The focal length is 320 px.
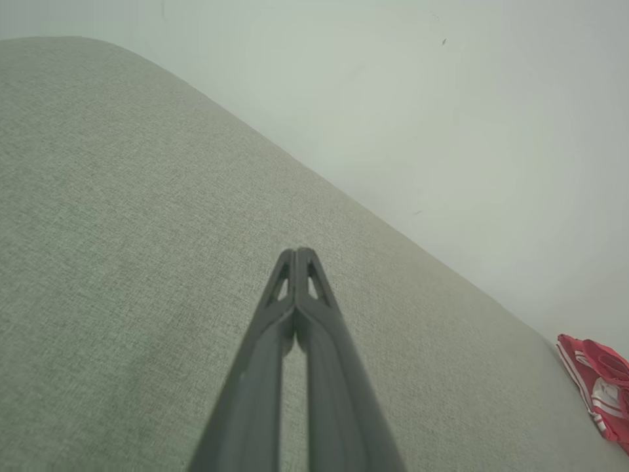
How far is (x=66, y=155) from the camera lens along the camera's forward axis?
210 millimetres

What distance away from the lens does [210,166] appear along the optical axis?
30.0cm

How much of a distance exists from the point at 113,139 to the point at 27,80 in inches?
3.60

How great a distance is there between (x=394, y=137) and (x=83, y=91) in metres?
0.49

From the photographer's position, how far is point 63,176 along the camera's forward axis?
196 millimetres

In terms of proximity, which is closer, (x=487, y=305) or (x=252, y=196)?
(x=252, y=196)

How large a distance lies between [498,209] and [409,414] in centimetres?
54.9

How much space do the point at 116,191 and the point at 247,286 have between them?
11.4 centimetres

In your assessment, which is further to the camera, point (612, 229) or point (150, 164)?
point (612, 229)

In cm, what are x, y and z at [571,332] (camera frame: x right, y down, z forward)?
(64.1, 24.0, 80.5)

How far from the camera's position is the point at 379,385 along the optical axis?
0.24m

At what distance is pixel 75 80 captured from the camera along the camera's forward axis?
28.3 centimetres

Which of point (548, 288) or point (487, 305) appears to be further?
point (548, 288)

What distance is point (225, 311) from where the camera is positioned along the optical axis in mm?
202

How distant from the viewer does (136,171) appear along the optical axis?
23.8 centimetres

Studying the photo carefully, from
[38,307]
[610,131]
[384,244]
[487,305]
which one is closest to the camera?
[38,307]

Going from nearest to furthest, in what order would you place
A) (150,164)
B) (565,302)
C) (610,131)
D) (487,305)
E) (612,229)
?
1. (150,164)
2. (487,305)
3. (610,131)
4. (612,229)
5. (565,302)

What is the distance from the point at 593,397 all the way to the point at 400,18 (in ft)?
2.13

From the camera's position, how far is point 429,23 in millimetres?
512

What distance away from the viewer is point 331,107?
0.58m

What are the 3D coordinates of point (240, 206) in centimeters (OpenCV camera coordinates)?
(-6.5, -2.6, 28.1)

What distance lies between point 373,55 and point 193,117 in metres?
0.34

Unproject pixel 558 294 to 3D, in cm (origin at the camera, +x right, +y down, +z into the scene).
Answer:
(56.5, 13.6, 75.3)
